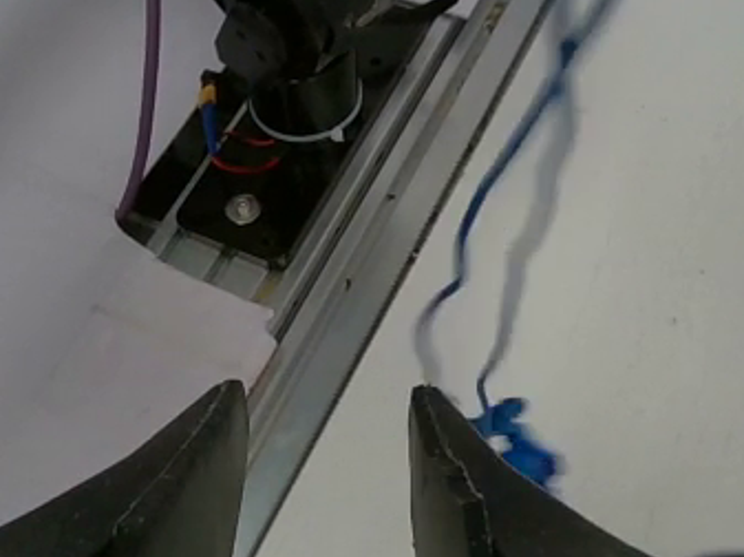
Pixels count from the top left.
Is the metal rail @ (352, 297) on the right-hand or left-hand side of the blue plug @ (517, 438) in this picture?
left
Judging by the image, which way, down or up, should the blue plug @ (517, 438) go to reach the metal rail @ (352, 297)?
up
